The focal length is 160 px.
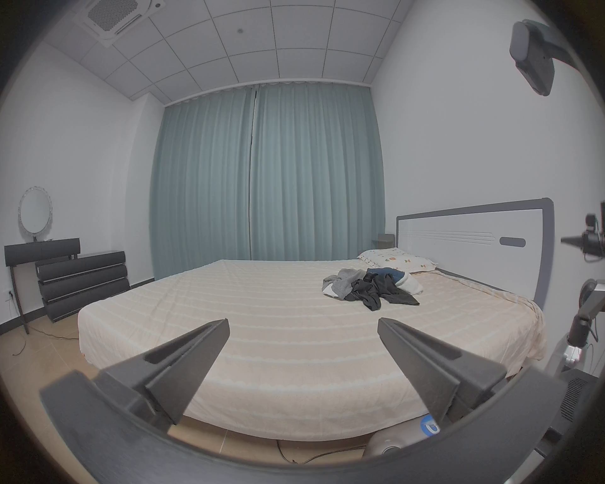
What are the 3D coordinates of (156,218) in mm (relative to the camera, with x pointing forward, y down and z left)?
(1877, -345, 2113)

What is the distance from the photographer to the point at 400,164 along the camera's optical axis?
1492mm

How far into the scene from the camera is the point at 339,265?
1422 millimetres

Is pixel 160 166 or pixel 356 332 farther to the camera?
pixel 160 166

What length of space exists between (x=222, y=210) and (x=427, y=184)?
2.167m

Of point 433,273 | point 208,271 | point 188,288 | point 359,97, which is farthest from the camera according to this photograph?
point 359,97

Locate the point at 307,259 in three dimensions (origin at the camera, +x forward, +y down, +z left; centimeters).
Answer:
(195.6, 21.2, -5.8)

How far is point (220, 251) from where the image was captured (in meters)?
1.931

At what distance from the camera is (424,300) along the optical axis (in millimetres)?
617

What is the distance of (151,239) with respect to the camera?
1.898m

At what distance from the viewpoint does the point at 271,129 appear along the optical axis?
1826 mm

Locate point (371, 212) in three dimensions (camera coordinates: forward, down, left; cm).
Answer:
(197.1, -36.8, -87.8)

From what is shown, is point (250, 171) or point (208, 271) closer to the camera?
point (208, 271)

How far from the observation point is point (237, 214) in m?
1.902

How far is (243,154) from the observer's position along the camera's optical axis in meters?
1.844

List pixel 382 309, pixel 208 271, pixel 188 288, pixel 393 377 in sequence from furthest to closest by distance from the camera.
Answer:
pixel 208 271 → pixel 188 288 → pixel 382 309 → pixel 393 377

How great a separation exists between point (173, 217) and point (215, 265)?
1174mm

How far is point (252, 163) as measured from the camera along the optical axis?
73.11 inches

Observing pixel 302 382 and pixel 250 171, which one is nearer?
pixel 302 382

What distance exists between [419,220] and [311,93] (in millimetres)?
2153

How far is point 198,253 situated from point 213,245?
259 mm

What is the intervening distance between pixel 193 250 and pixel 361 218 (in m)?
2.218

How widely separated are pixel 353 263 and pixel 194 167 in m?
2.297
